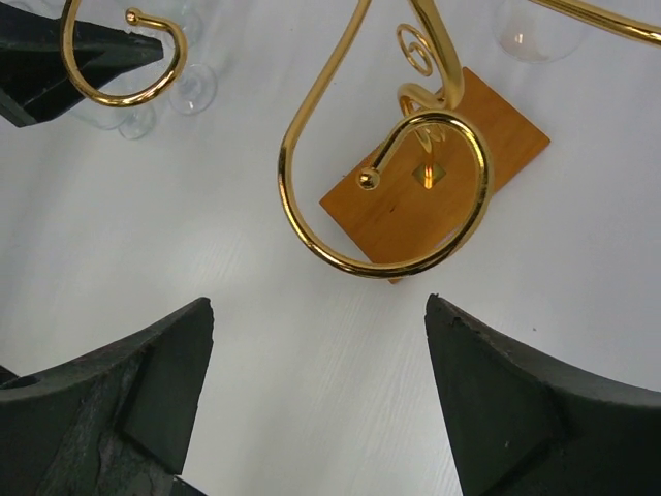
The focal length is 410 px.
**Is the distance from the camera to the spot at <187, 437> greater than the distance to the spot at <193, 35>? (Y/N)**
N

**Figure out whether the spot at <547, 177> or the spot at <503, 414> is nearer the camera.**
the spot at <503, 414>

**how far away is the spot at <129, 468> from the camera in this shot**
0.085 m

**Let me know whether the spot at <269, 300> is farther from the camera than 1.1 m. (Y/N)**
N

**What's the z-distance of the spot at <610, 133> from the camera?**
0.401 m

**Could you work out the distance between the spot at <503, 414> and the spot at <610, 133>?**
0.427 m

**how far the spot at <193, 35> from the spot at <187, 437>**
0.550 m

